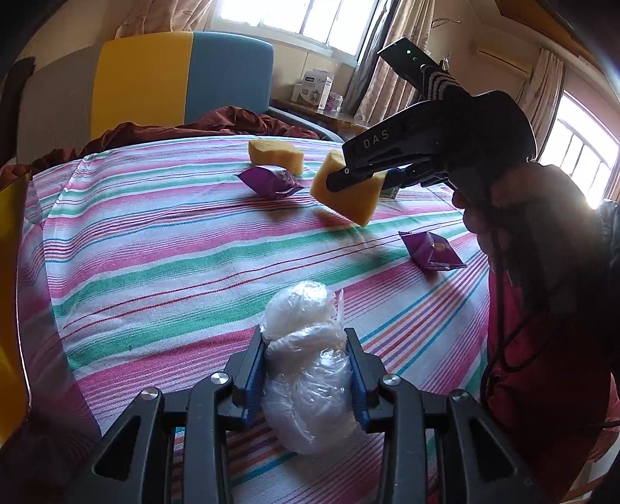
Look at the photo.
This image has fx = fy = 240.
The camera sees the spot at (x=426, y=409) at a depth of 6.4 centimetres.
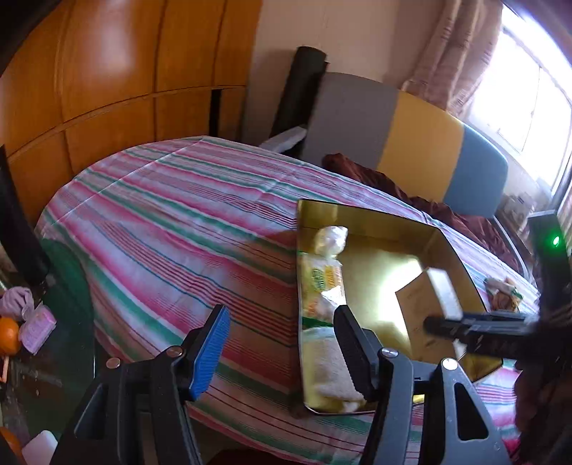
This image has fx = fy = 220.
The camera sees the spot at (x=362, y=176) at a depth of 58.8 centimetres.
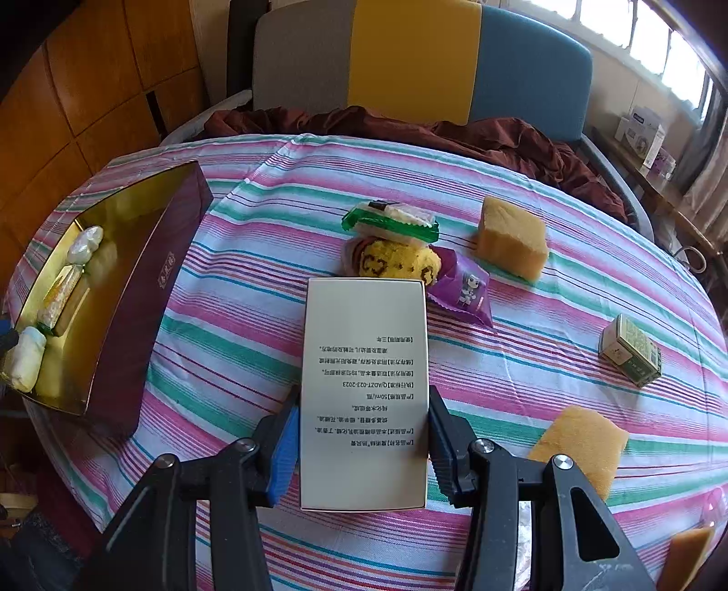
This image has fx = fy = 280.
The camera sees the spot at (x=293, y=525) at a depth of 12.0 centimetres.
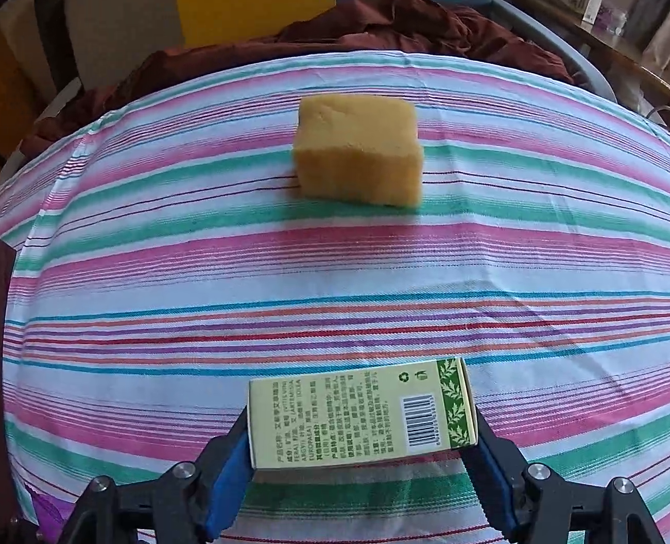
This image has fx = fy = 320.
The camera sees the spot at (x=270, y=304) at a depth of 13.6 centimetres.
